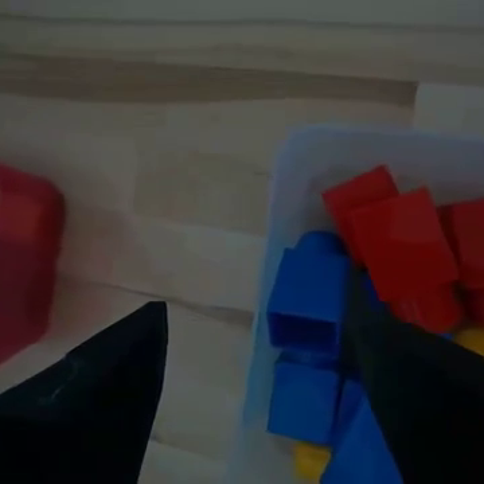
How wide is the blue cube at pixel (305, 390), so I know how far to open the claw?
about 29 millimeters
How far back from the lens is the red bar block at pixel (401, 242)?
about 178 millimeters
